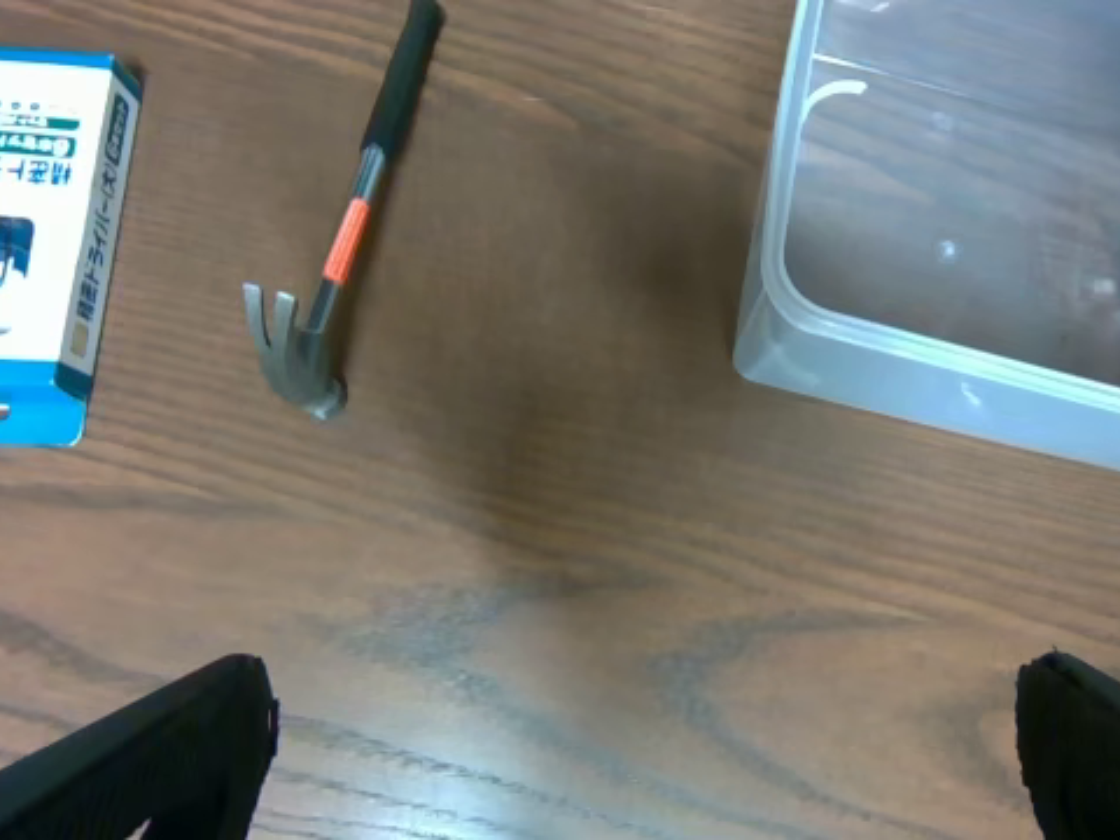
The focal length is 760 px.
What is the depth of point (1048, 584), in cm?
30.5
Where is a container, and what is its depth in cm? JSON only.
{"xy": [1044, 152], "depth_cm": 35.2}
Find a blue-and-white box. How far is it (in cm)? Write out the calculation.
Pixel: (17, 115)
Opposite edges: (19, 50), (19, 444)
Size in pixels = 444 - 50 = 394 px
Real size ~ 15.0 cm
Distance = focal length * real size / size in pixels = 760 * 15.0 / 394 = 28.9 cm
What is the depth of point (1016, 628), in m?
0.30
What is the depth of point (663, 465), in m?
0.30
